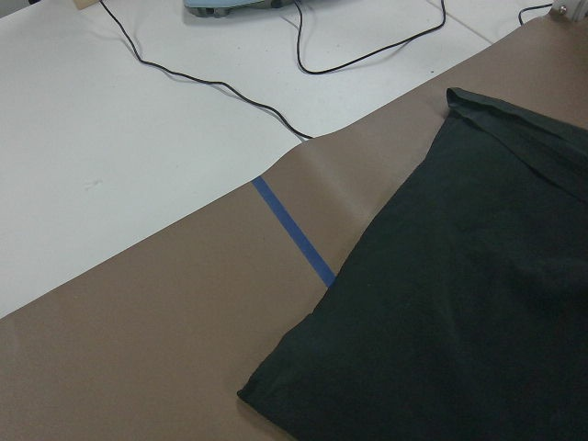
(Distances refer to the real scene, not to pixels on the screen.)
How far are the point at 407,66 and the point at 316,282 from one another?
1.302 ft

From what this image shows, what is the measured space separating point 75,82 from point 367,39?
448 millimetres

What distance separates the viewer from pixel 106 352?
0.322 metres

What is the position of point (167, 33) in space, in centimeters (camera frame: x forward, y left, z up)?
(69.6, 20.7, 30.9)

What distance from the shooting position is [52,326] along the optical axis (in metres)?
0.337

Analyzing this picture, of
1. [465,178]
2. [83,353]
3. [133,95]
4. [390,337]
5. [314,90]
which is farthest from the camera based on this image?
[133,95]

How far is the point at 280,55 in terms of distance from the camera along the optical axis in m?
0.635

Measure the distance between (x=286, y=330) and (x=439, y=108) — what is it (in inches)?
10.00

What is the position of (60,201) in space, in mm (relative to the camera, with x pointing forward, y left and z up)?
(537, 295, 27)

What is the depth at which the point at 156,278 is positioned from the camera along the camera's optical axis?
13.71 inches

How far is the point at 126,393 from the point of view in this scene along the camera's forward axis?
30.4 centimetres

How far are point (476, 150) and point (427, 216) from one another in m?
0.083

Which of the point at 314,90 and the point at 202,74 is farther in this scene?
the point at 202,74

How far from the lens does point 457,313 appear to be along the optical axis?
306mm

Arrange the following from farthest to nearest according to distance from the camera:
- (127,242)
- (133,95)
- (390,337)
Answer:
(133,95), (127,242), (390,337)

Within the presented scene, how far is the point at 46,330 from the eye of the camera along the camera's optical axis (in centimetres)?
33.6

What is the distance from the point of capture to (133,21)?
0.723m

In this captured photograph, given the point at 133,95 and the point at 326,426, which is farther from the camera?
the point at 133,95

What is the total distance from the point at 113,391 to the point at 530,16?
2.290 feet

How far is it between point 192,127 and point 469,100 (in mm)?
352

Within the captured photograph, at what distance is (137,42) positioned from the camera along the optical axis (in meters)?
0.692

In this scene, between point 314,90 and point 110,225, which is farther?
point 314,90

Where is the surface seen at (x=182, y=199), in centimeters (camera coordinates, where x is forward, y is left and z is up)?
(51.5, 13.5, 2.8)
